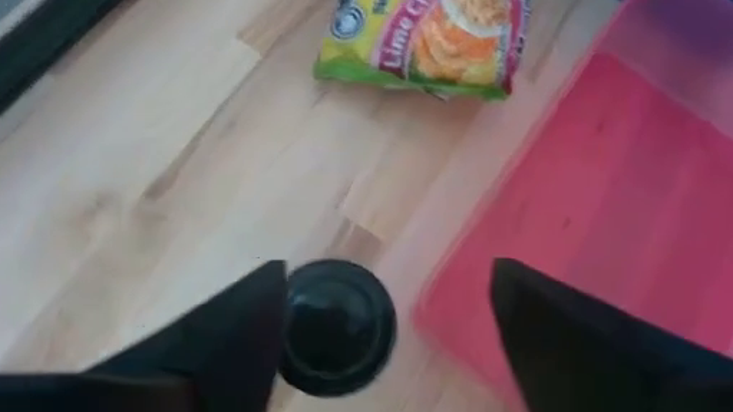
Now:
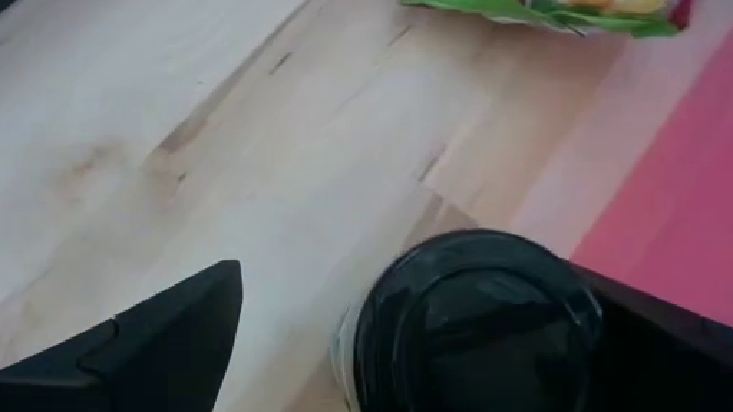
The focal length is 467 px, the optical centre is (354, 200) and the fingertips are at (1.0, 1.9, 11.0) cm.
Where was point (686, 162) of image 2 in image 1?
[529, 184]
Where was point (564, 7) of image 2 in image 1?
[430, 81]
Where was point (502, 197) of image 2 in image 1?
[394, 217]
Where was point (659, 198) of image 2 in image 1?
[508, 212]
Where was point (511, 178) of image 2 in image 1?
[401, 203]
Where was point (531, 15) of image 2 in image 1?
[408, 85]
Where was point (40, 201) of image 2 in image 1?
[60, 240]
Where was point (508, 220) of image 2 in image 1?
[399, 233]
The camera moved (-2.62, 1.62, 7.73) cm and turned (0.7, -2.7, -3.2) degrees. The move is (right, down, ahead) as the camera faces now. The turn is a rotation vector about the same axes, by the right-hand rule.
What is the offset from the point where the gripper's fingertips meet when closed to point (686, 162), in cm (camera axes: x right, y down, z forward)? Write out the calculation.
Same point in image 1: (529, 184)
Lens distortion: small
Corrected for the turn = (529, 184) rotated by (-0.7, 2.7, 3.2) degrees = (555, 200)
Shift in x = 555 − 686 = -131 px
Pixels from centre = 555 − 354 = 201 px
Depth = (focal length × move right − pixels from centre × move ahead) / shift = (467 × (-2.62) − 201 × 7.73) / (-131) = (-1223.54 − 1553.73) / (-131) = -2777.27 / (-131) = 21.2 cm
Right of the camera ≈ 15.3 cm
Down from the camera ≈ -1.7 cm
From the fingertips = (right, down, depth) − fingertips = (15.3, -1.7, 21.2) − (1.0, 1.9, 11.0) = (14.3, -3.6, 10.2) cm
Between the fingers? no
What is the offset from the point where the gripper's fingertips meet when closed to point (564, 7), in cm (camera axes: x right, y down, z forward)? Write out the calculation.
Same point in image 1: (430, 81)
Lens distortion: small
Corrected for the turn = (430, 81) rotated by (-0.7, 2.7, 3.2) degrees = (459, 91)
Shift in x = 459 − 564 = -105 px
Pixels from centre = 459 − 354 = 105 px
Depth = (focal length × move right − pixels from centre × move ahead) / shift = (467 × (-2.62) − 105 × 7.73) / (-105) = (-1223.54 − 811.65) / (-105) = -2035.19 / (-105) = 19.4 cm
Right of the camera ≈ 8.8 cm
Down from the camera ≈ -8.1 cm
From the fingertips = (right, down, depth) − fingertips = (8.8, -8.1, 19.4) − (1.0, 1.9, 11.0) = (7.8, -10.0, 8.4) cm
Between the fingers? no
